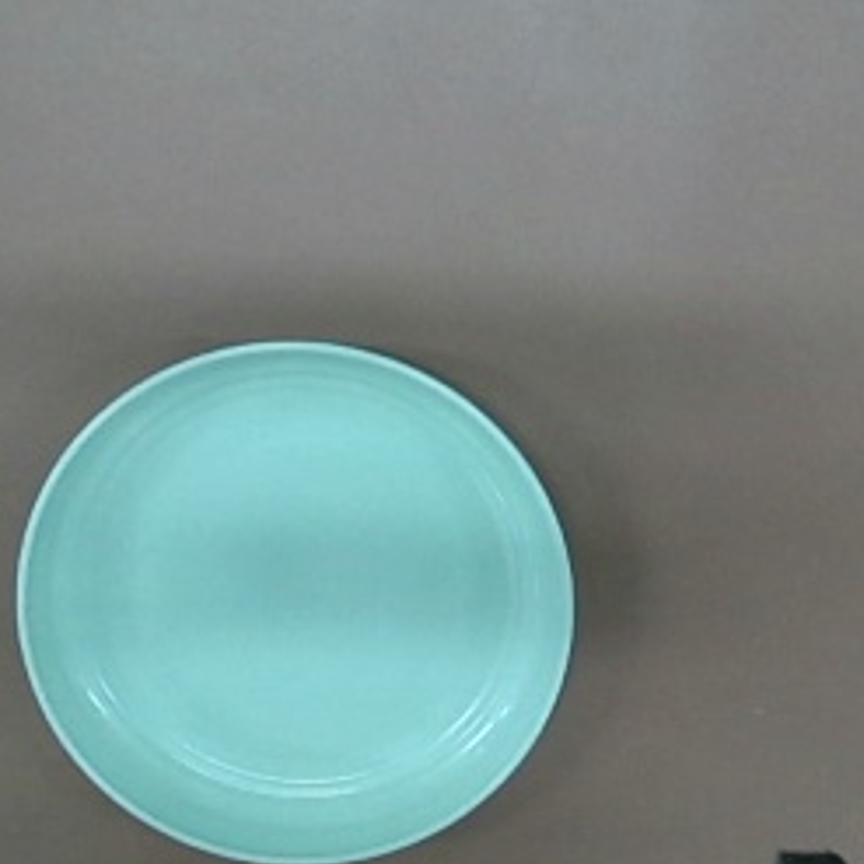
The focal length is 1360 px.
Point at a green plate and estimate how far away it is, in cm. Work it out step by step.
Position in the image: (299, 585)
Edges: (19, 603), (571, 603)
Size in the image = 571 − 19 = 552 px
Actual size ≈ 19.8 cm
Depth = focal length × actual size / size in the image = 1360 × 19.8 / 552 = 48.8 cm
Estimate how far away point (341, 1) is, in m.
0.47
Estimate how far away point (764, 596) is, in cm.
51.3
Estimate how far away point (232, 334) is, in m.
0.49
